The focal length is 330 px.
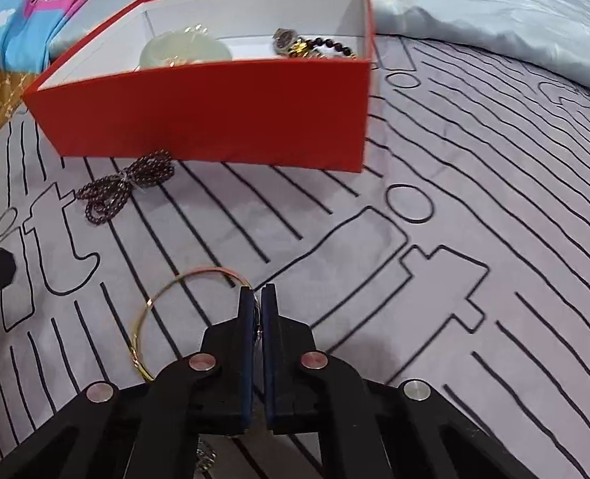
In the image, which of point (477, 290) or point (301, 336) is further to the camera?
point (477, 290)

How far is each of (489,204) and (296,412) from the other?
0.144 metres

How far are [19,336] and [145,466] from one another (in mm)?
150

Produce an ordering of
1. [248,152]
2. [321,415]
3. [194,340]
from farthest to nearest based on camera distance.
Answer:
[248,152] → [194,340] → [321,415]

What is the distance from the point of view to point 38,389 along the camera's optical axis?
0.377 feet

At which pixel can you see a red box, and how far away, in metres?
[215,109], 0.148 metres

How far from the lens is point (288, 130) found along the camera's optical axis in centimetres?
15.3

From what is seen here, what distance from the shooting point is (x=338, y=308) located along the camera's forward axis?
133 mm

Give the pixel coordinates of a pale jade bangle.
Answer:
(185, 49)

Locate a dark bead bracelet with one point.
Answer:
(321,43)

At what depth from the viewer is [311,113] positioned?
0.142m

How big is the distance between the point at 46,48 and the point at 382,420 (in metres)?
0.529

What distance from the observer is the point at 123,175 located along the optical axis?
17.4 cm

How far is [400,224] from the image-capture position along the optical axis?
0.151 m

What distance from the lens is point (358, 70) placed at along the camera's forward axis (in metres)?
0.119

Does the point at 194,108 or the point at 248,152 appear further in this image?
the point at 248,152

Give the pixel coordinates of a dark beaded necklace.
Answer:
(127, 186)

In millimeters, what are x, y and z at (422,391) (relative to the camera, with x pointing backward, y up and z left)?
(-70, -37, -31)

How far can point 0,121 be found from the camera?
0.994 ft

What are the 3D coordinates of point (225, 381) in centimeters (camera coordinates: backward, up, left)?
(-7.4, -3.5, 1.6)

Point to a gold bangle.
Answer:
(156, 311)

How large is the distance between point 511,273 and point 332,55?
0.673 ft
